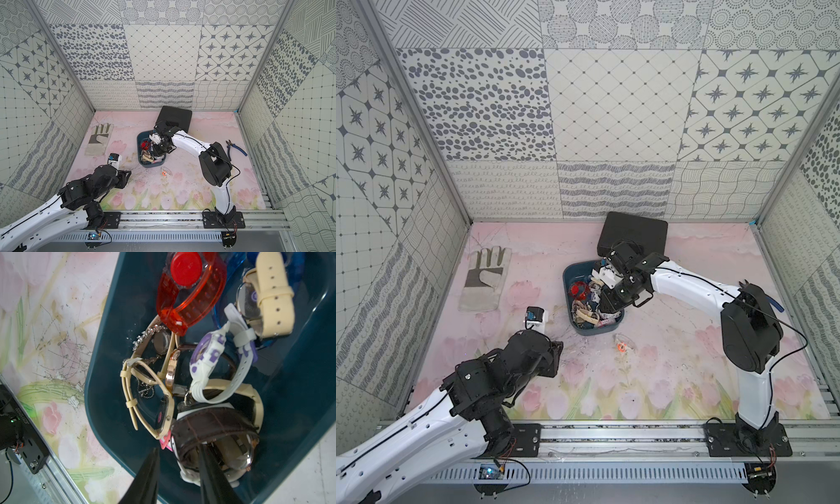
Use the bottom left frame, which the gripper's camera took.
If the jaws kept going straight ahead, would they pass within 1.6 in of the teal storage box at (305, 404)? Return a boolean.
False

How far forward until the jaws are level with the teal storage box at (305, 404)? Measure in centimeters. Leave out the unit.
1

